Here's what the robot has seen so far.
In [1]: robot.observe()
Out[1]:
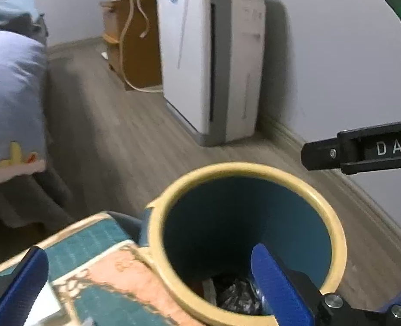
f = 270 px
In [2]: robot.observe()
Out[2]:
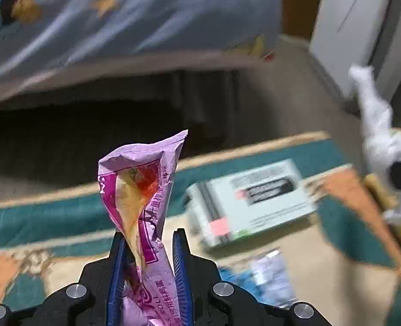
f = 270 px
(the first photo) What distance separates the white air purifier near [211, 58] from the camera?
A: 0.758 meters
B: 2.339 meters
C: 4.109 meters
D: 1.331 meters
A
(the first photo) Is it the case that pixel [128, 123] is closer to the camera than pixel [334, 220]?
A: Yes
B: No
B
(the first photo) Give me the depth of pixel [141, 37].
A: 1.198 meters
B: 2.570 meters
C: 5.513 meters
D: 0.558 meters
A
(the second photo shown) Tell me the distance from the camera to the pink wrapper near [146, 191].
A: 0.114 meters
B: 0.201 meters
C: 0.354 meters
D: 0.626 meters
A
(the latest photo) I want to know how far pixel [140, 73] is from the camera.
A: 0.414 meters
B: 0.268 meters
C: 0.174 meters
A
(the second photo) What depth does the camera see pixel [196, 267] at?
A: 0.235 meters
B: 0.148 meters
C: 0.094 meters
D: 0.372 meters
C
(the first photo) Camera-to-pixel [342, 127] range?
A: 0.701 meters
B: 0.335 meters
A
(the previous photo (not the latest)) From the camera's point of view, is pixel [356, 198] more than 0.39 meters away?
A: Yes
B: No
A
